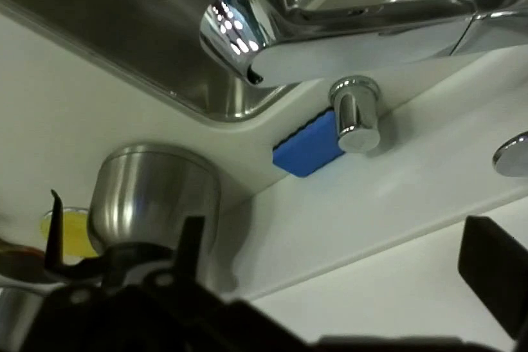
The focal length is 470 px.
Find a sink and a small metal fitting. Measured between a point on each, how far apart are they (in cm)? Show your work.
Sink: at (130, 6), depth: about 54.1 cm
Small metal fitting: at (359, 115), depth: about 46.4 cm
Offset in the image plane: about 27.8 cm
Depth offset = 54.1 - 46.4 = 7.7 cm
Straight-line distance = sqrt(offset in the image plane^2 + depth offset^2) = sqrt(27.8^2 + 7.7^2) = 28.8 cm
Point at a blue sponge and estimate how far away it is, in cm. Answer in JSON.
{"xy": [307, 143], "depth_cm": 54.0}
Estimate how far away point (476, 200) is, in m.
0.405
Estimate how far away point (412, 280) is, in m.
0.419
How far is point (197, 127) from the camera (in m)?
0.551
